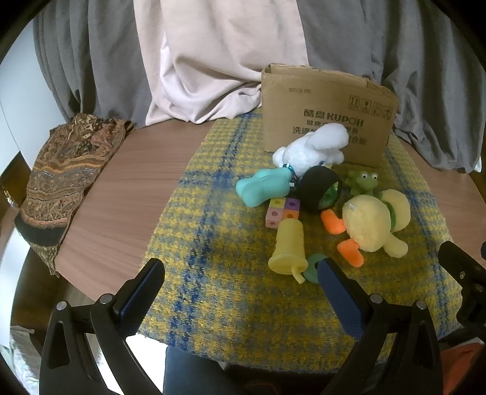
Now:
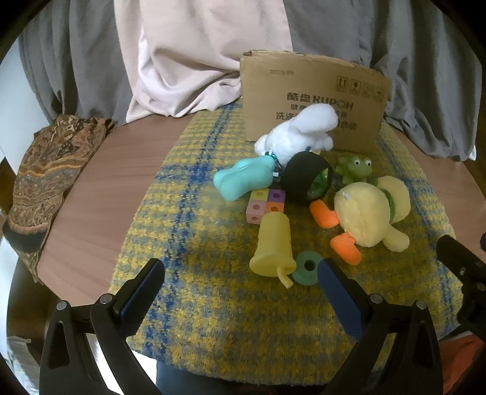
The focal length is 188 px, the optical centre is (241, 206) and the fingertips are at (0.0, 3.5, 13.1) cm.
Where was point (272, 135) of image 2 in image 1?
[289, 149]
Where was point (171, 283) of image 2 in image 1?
[196, 279]
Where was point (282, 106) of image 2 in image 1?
[298, 121]
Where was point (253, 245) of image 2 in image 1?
[271, 247]
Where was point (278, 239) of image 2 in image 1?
[293, 243]
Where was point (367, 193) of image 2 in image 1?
[371, 205]
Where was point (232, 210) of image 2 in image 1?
[252, 215]
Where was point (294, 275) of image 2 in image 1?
[305, 273]
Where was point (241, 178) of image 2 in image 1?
[261, 187]
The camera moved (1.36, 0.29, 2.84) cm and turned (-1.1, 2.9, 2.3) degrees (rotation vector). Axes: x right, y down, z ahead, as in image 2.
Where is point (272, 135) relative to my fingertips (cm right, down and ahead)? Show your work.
Match in image 1: (289, 149)
Lens distortion: small
Without the rotation = (289, 149) rotated by (1.1, -2.9, -2.3) degrees = (277, 144)
Disparity in y = 144 - 135 = 9 px, too small to triangulate
Depth by eye ~ 22.3 cm
Right of the camera ~ 3.9 cm
Down from the camera ~ -8.9 cm
Offset = (right, down, depth) - fingertips = (3.9, -8.9, 22.3) - (0.0, 3.5, 13.1) = (3.9, -12.4, 9.2) cm
Would the fingertips close on that exact spot? no
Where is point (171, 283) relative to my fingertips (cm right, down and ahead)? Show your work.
Match in image 1: (196, 279)
Lens distortion: too large to triangulate
Depth by eye ~ 17.2 cm
Right of the camera ~ -7.2 cm
Down from the camera ~ 8.0 cm
Offset = (right, down, depth) - fingertips = (-7.2, 8.0, 17.2) - (0.0, 3.5, 13.1) = (-7.2, 4.5, 4.1) cm
Would the fingertips close on that exact spot? no
